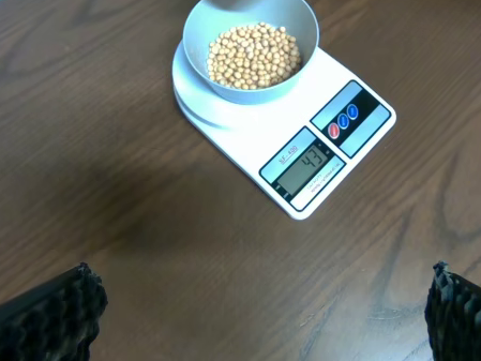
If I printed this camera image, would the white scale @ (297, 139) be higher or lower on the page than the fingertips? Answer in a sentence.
The white scale @ (297, 139) is higher in the camera image.
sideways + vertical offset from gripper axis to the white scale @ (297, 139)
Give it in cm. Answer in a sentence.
To line the gripper up with the white scale @ (297, 139) in its own frame, it should move 3.0 centimeters to the right and 5.2 centimeters down.
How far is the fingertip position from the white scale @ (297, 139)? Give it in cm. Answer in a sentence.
From the end effector fingertips to the white scale @ (297, 139) it is 25.4 centimeters.
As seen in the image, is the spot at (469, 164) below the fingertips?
No.
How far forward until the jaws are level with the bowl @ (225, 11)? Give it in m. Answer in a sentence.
The approach depth from the fingertips to the bowl @ (225, 11) is about 0.302 meters.
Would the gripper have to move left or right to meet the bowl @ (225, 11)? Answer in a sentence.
The bowl @ (225, 11) is positioned to the gripper's left.
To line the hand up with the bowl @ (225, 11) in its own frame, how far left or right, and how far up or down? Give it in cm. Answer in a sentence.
To center the bowl @ (225, 11) on the tool axis, the gripper moves 4.1 centimeters to the left and 6.1 centimeters up.
